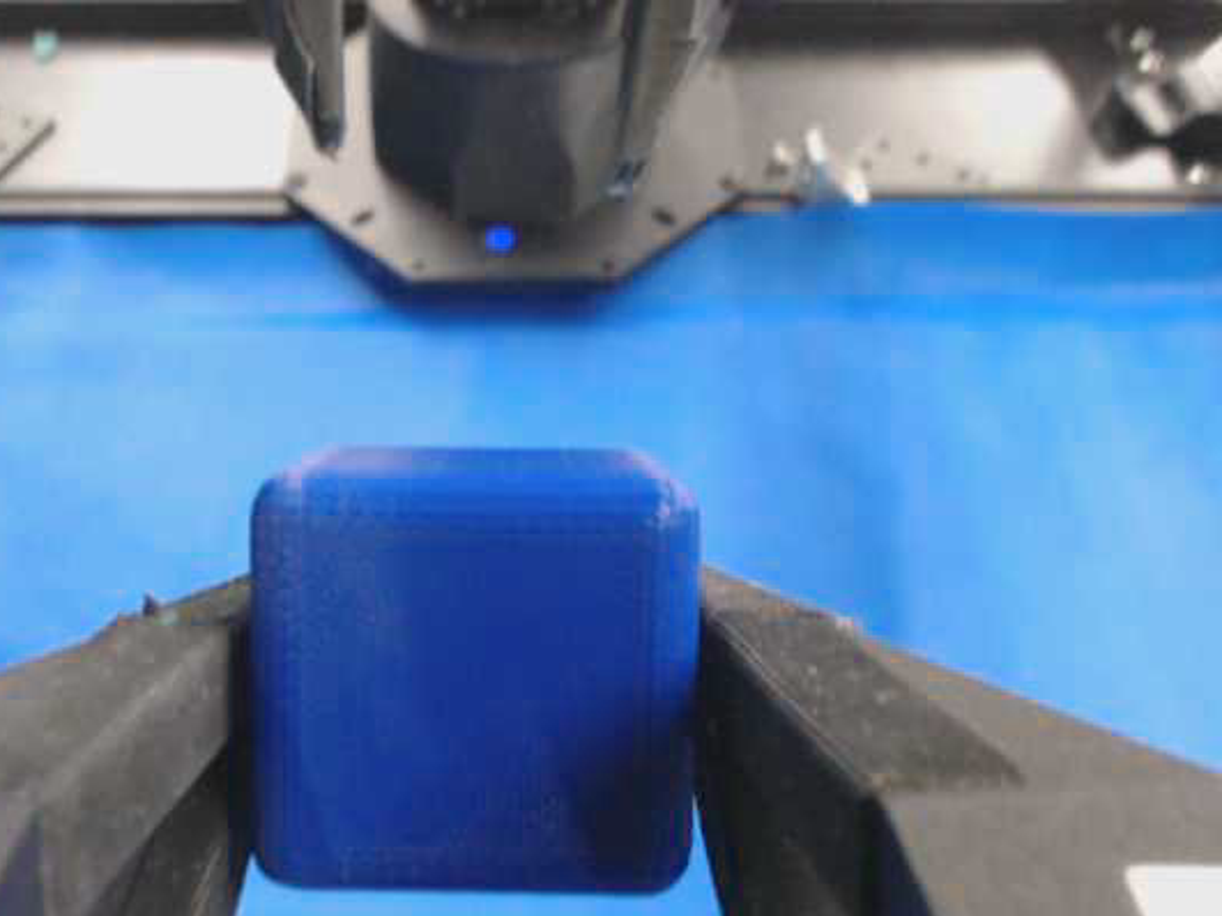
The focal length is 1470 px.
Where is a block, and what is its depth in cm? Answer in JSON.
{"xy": [475, 668], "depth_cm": 13.6}
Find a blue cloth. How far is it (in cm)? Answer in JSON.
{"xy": [946, 440], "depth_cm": 57.3}
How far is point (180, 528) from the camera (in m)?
0.553
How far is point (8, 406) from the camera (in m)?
0.593
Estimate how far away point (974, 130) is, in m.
0.692
